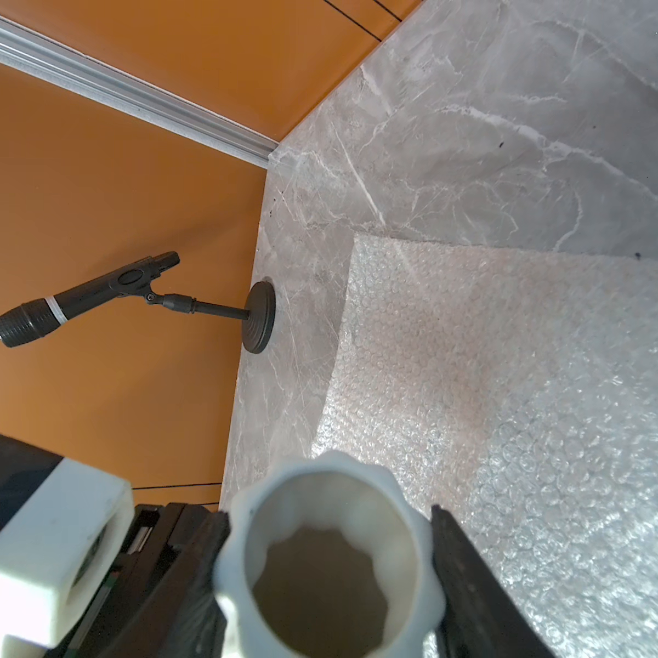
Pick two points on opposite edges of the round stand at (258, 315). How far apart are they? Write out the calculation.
Physical size: about 11.1 cm
Edges: (254, 353), (263, 281)
Size in the image = sqrt((263 - 254)^2 + (353 - 281)^2) = 73 px
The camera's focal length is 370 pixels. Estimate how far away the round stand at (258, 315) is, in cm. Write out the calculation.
Depth = focal length * physical size / size in the image = 370 * 11.1 / 73 = 56.3 cm
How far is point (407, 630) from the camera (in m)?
0.070
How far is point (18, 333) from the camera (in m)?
0.465
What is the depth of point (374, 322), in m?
0.364
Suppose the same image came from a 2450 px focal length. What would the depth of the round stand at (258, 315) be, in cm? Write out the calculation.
Depth = focal length * physical size / size in the image = 2450 * 11.1 / 73 = 372.5 cm
